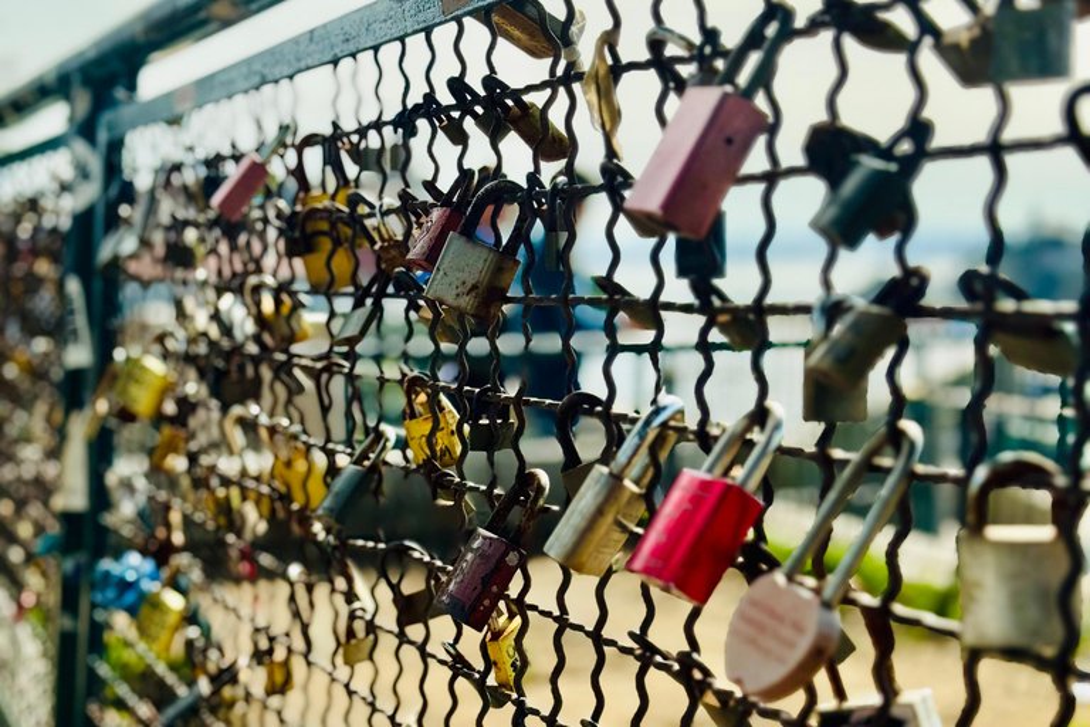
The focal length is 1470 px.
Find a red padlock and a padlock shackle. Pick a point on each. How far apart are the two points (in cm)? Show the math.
Red padlock: at (708, 513), depth ≈ 46.9 cm
Padlock shackle: at (877, 509), depth ≈ 44.2 cm
Gap in the image plane ≈ 4.8 cm
Depth gap = 46.9 - 44.2 = 2.7 cm
Straight-line distance = √(gap in the image plane² + depth gap²) = √(4.8² + 2.7²) = 5.5 cm
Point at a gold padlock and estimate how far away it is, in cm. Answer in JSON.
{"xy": [425, 425], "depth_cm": 67.6}
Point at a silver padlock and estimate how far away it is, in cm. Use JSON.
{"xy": [1012, 564], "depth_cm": 40.9}
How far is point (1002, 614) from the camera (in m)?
0.41
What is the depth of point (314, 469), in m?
0.82
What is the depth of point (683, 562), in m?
0.47
